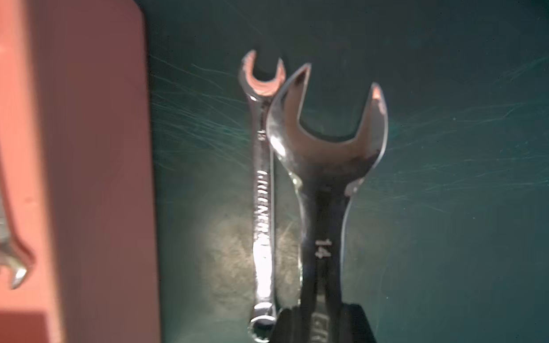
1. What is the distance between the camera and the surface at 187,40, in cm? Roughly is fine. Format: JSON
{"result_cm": 17}
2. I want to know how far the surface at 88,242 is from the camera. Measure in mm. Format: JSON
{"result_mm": 120}
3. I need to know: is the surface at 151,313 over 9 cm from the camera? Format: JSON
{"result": true}
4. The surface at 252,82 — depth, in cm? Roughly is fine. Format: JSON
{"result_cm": 17}
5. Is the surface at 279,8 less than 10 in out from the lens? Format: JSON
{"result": true}
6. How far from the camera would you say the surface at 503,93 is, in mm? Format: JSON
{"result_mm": 162}
